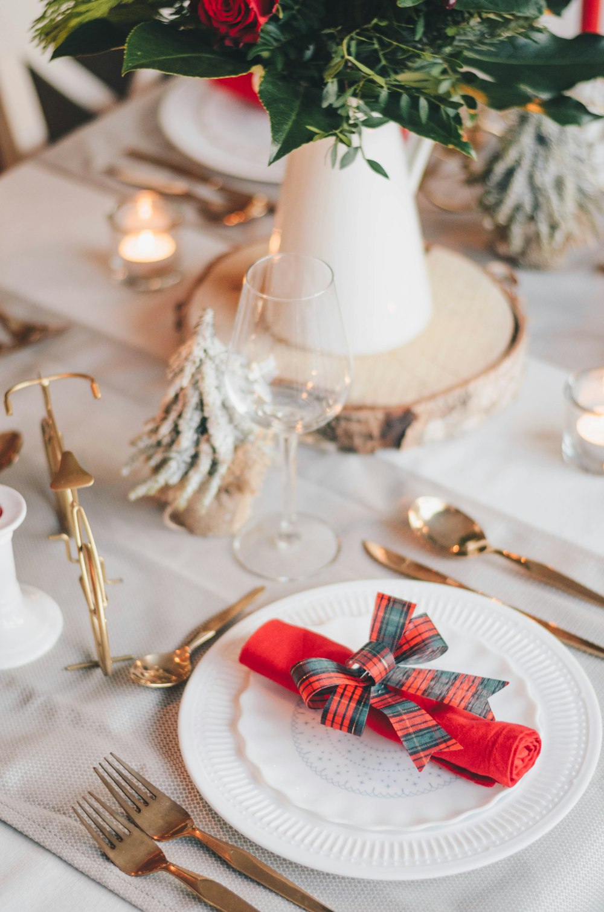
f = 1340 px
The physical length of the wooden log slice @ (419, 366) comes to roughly 11 inches.
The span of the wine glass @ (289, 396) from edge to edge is 3 inches.
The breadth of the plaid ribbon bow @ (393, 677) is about 5 inches.
